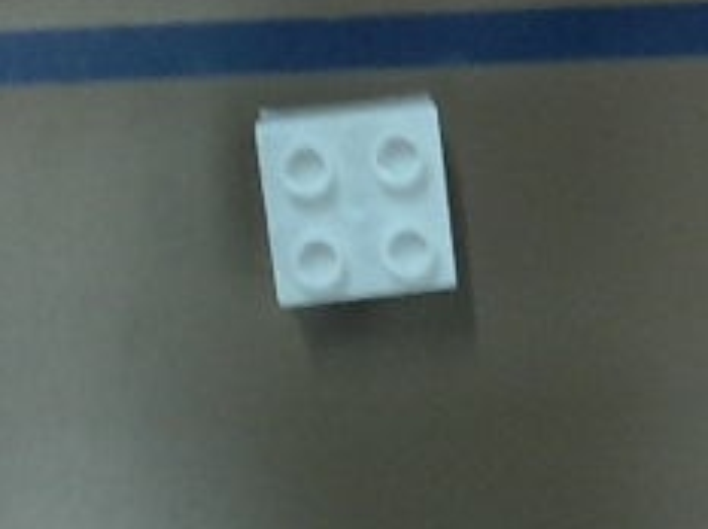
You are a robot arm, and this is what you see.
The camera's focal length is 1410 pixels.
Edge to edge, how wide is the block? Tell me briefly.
Somewhere near 0.033 metres.
